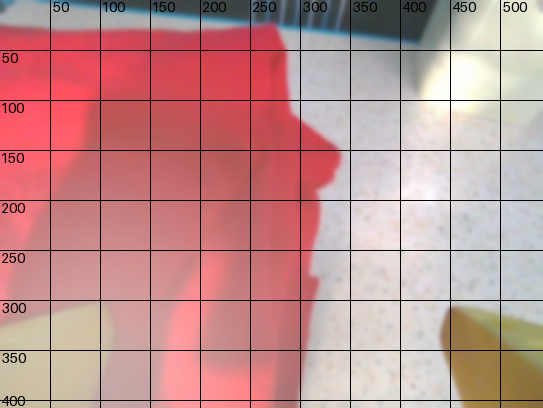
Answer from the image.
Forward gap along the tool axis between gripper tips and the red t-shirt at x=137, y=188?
26 mm.
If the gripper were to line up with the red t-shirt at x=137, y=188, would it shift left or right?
Left.
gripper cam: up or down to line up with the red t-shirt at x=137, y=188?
Up.
